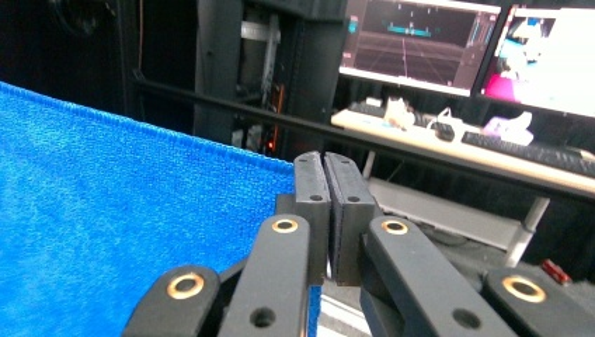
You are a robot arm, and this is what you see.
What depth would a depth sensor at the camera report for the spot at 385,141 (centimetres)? 96 cm
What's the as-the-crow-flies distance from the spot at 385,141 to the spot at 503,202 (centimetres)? 117 cm
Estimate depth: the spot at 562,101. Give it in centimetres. 113 cm
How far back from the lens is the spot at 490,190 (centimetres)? 169 cm
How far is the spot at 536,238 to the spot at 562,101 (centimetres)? 93 cm
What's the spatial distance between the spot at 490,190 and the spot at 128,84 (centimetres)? 190 cm
